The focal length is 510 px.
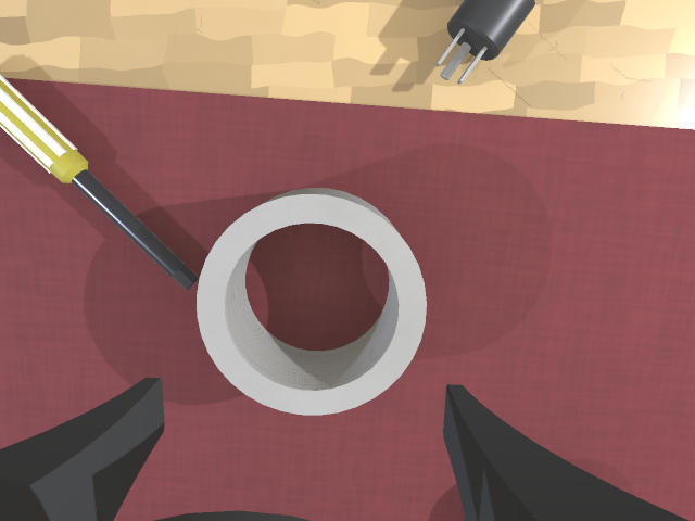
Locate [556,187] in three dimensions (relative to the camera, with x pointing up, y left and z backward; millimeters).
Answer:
(37, -107, -259)

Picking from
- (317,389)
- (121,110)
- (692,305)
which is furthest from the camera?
(692,305)

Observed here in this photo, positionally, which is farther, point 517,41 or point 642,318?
point 642,318

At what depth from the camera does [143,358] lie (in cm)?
27.5

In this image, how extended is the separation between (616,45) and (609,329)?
5.72 inches

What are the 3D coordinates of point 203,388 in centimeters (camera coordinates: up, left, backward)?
(-7.0, 7.9, -27.9)

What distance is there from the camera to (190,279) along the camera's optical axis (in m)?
0.254

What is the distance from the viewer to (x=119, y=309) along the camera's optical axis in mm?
269

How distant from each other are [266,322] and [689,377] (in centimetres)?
23.4

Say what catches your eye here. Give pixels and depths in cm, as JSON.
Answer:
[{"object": "screwdriver", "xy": [77, 173], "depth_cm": 24.2}, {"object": "charger", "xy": [482, 30], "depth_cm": 21.5}]

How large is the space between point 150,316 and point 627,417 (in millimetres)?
269

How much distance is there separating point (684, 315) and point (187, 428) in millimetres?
279

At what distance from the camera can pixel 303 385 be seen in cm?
23.2

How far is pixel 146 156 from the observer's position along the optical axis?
0.833 ft

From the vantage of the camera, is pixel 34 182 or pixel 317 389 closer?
pixel 317 389

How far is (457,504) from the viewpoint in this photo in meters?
0.294

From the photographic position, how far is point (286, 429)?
0.932 feet

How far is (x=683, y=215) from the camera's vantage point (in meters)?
0.262
